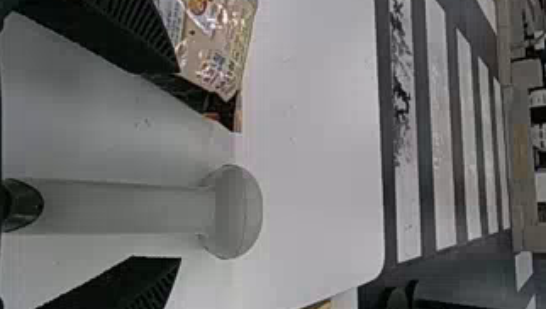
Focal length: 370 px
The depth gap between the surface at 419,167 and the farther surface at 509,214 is 2.55 m.
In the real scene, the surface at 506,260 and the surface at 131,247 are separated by 5.85 m, point to point.
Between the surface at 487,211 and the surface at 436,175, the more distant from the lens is the surface at 487,211.
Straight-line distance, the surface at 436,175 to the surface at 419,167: 0.38 m.
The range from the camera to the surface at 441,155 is 3.07 m.
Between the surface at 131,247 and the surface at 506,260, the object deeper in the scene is the surface at 506,260.
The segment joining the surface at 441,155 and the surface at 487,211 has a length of 1.69 m.
